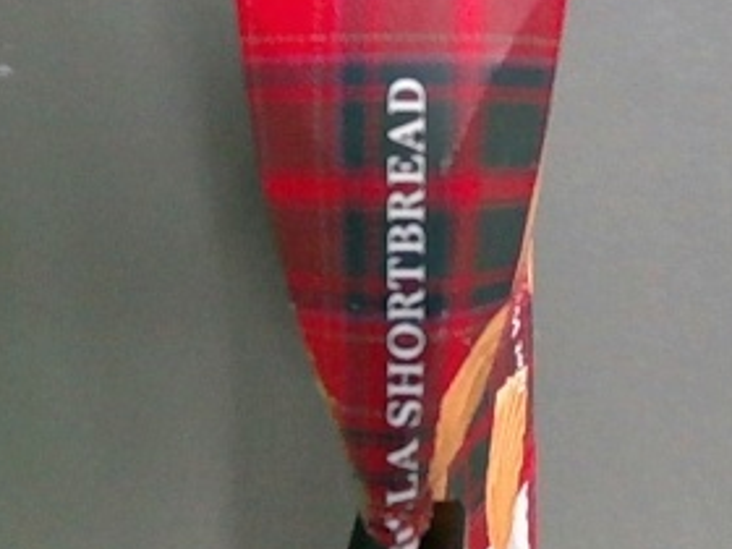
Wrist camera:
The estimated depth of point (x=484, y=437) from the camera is 0.167 m.
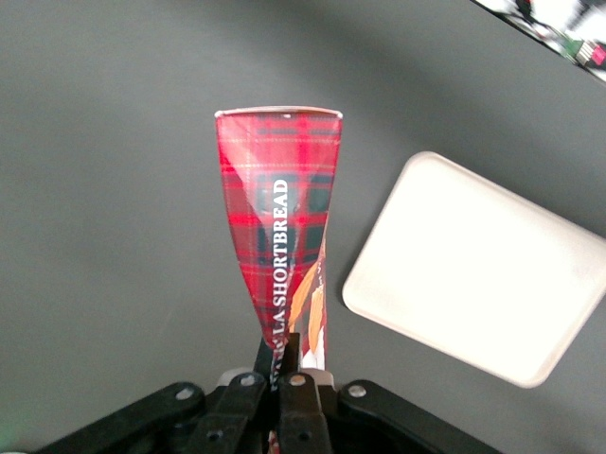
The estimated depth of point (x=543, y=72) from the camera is 0.509 m.
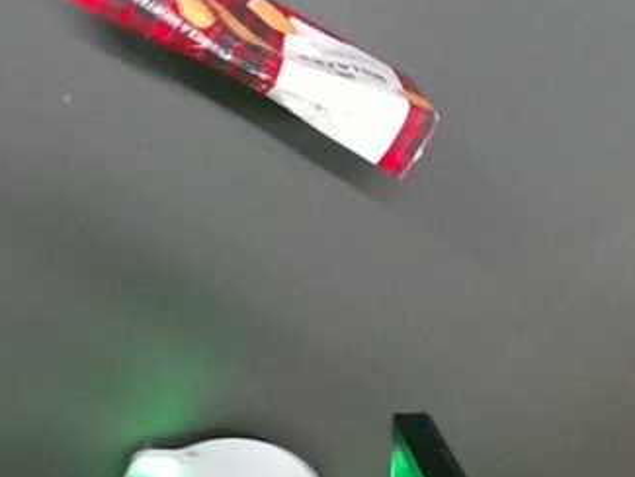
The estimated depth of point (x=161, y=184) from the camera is 0.526 m.
